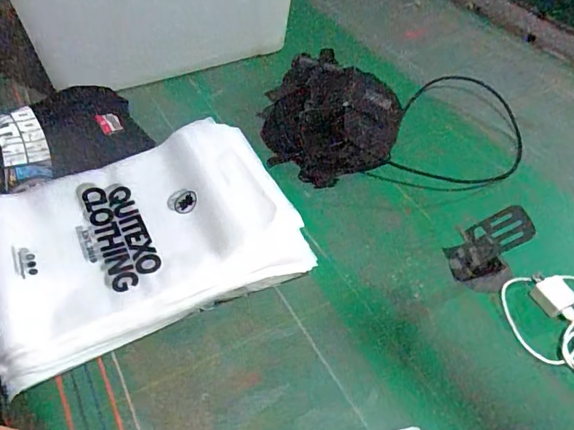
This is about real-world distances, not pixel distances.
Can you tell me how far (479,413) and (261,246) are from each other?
319 millimetres

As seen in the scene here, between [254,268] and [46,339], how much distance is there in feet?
0.835

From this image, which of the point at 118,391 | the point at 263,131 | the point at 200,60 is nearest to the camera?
the point at 118,391

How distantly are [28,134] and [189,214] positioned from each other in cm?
35.9

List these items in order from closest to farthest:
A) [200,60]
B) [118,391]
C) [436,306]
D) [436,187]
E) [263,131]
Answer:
[118,391]
[436,306]
[436,187]
[263,131]
[200,60]

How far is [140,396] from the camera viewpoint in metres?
0.523

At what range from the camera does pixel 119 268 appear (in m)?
0.601

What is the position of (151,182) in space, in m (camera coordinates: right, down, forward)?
(-0.204, -0.048, 0.698)

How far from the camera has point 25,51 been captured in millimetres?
839

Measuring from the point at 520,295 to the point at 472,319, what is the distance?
0.081 m

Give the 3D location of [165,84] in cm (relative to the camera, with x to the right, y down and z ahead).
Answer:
(-26.2, -28.3, 100.0)

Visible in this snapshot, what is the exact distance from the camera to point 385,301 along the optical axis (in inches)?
24.43

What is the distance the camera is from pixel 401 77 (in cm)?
117.1

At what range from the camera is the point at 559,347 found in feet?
1.874

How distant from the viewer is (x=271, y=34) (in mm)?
968

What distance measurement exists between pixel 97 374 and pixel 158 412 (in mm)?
87

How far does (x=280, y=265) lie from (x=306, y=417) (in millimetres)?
184

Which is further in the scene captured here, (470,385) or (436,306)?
(436,306)

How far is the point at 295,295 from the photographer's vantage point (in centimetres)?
62.2

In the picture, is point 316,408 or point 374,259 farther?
point 374,259

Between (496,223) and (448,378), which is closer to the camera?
(448,378)

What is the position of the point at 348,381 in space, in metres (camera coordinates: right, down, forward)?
(0.072, 0.195, 0.547)

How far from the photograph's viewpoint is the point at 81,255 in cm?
62.1
